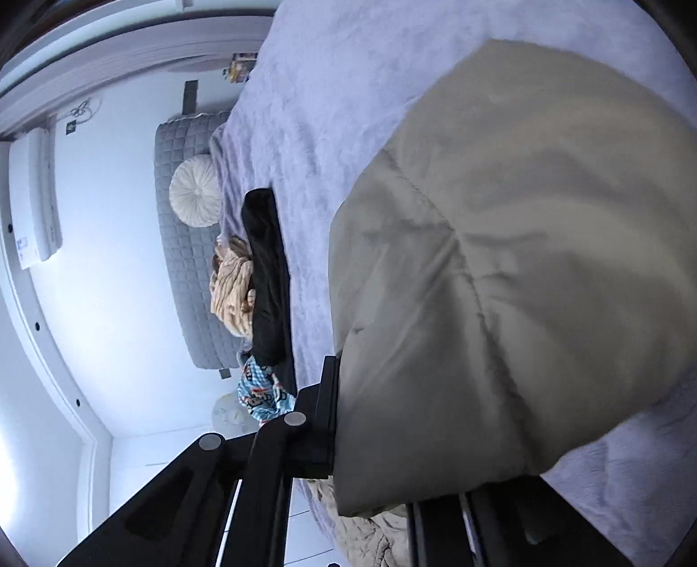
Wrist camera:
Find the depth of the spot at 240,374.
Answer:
It's roughly 7.0 feet from the lens.
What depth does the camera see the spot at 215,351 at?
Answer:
The camera is 5.6 feet from the spot at 215,351.
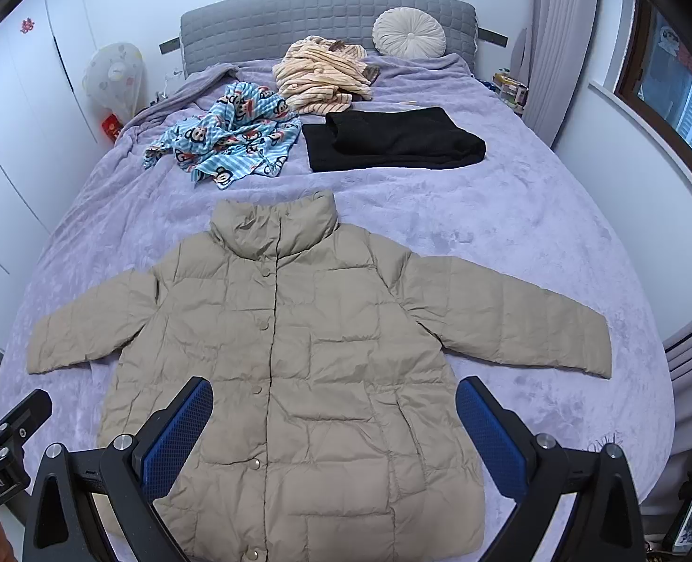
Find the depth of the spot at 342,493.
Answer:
It's roughly 0.9 feet from the lens.
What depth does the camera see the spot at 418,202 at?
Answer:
The camera is 2.0 feet from the spot at 418,202.
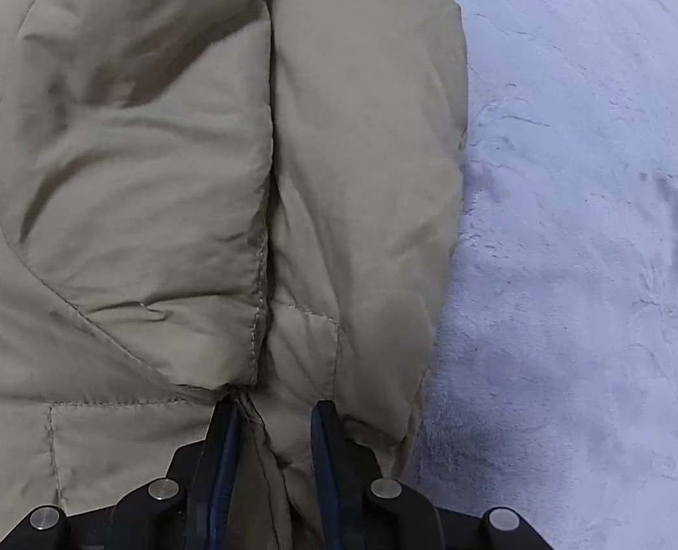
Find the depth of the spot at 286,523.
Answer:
It's roughly 0.3 feet from the lens.
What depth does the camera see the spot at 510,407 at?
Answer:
The camera is 0.4 feet from the spot at 510,407.
